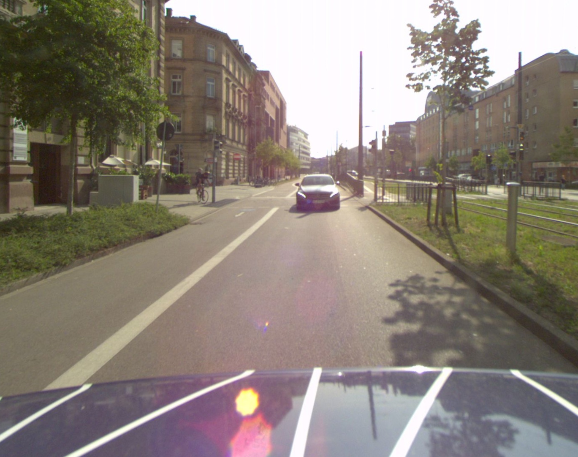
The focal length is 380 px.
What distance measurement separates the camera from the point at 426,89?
9.45 meters

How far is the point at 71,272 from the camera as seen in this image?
7.12 meters

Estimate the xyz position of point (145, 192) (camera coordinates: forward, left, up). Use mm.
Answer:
(20548, 7365, 1975)

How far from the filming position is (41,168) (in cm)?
1671

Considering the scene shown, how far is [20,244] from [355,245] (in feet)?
21.9

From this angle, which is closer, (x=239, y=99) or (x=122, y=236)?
(x=122, y=236)

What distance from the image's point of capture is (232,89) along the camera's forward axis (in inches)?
1694

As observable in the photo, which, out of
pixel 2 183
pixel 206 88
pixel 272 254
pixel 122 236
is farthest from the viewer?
pixel 206 88

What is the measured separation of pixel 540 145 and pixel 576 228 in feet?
179

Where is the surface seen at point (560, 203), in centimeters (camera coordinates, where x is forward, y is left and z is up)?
(1872, -1399, 125)

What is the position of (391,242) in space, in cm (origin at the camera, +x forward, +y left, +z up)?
(890, -242, -30)

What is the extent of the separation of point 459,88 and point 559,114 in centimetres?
5497

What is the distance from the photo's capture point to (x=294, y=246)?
8.90 metres

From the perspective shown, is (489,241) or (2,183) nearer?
(489,241)

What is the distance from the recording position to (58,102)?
31.2 feet

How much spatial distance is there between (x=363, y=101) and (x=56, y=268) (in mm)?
22484

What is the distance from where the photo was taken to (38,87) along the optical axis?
8991mm

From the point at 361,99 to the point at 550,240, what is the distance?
61.7 feet

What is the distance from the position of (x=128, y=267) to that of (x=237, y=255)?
200 cm

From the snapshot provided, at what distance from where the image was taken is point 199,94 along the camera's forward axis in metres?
37.8

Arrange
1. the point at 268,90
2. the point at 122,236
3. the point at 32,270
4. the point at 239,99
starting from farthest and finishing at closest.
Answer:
the point at 268,90 > the point at 239,99 > the point at 122,236 > the point at 32,270

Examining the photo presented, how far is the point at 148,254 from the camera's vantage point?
28.4ft

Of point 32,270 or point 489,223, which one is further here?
point 489,223
